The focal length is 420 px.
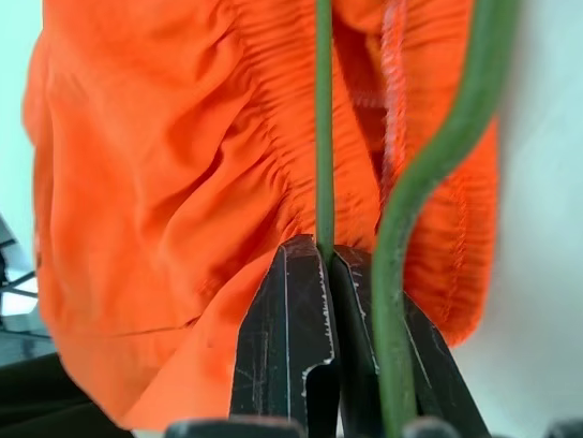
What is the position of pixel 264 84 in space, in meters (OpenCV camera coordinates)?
(-0.007, -0.034, 0.106)

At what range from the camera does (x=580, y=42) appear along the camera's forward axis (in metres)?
0.09

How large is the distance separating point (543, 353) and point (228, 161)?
0.297 feet

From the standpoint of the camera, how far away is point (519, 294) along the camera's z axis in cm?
10.0

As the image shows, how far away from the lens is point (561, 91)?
9.6 cm

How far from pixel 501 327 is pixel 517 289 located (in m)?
0.01

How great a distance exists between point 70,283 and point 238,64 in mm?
173

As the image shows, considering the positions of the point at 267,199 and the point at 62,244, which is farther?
the point at 62,244

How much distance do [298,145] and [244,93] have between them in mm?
20

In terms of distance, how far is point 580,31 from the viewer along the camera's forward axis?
0.09 meters

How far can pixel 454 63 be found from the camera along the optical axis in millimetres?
102

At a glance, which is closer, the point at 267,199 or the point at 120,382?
the point at 267,199

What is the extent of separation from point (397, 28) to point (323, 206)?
4.6cm

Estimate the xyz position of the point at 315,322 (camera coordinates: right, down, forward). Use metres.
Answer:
(0.004, 0.015, 0.063)

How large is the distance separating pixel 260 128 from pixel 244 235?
0.094ft

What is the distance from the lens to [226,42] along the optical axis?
0.11 metres

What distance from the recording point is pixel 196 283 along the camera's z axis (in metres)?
0.12

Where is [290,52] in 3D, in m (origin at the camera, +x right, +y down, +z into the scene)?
(0.000, -0.040, 0.102)

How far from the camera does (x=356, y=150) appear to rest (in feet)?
0.32

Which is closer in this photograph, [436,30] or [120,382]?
[436,30]

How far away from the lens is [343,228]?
3.80 inches
